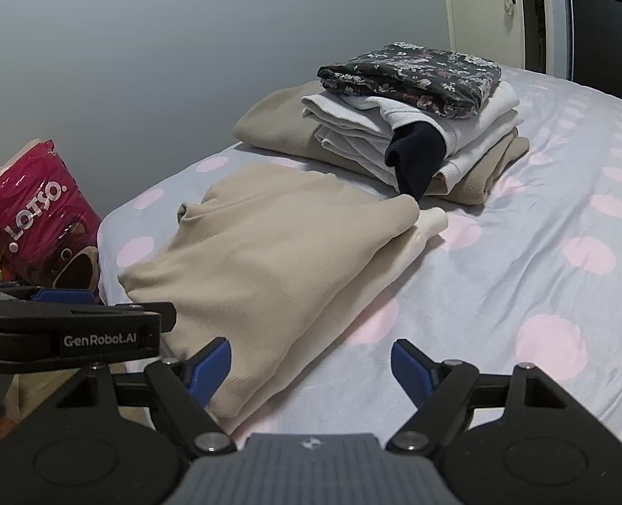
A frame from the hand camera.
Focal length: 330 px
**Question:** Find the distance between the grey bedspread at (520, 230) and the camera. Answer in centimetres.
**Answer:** 34.8 centimetres

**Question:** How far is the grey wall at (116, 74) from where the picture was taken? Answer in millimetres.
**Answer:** 1170 millimetres

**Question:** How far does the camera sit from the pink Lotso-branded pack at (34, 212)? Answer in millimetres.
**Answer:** 1041 millimetres

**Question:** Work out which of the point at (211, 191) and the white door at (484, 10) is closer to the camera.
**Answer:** the point at (211, 191)

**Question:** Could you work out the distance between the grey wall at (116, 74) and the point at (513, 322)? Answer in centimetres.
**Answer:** 164.7 centimetres

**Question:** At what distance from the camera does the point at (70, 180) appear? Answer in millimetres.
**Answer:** 1171 millimetres

